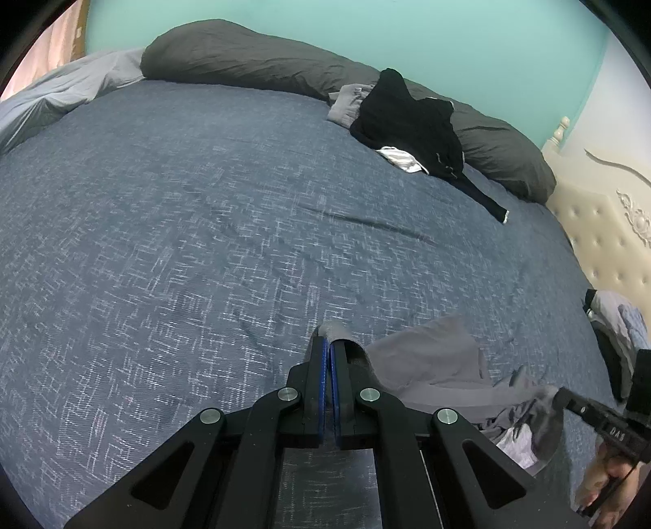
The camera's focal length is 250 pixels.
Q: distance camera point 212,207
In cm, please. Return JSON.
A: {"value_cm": 24.1}
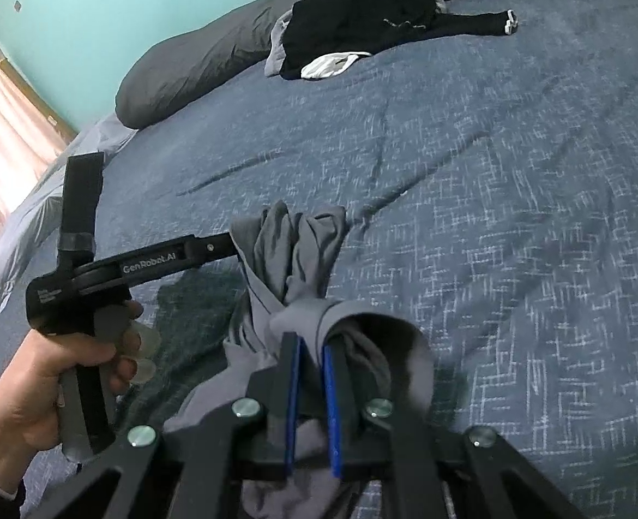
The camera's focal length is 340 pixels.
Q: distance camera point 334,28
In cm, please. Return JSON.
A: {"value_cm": 55.5}
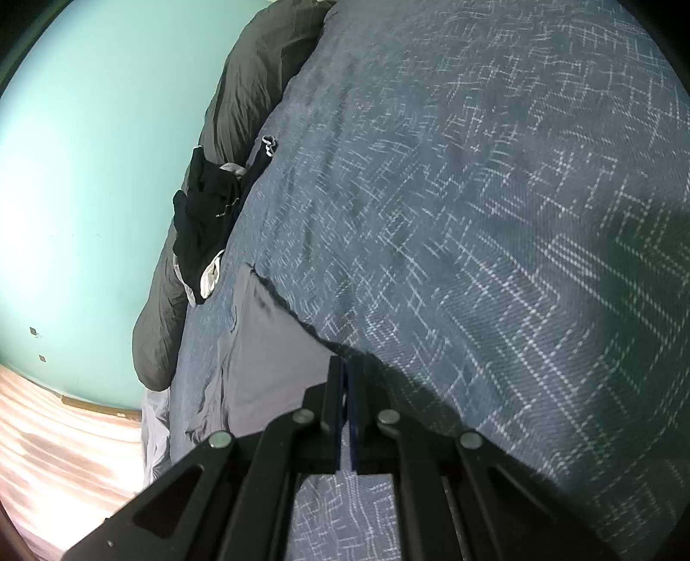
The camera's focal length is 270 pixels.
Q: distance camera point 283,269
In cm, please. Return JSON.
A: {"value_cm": 23.0}
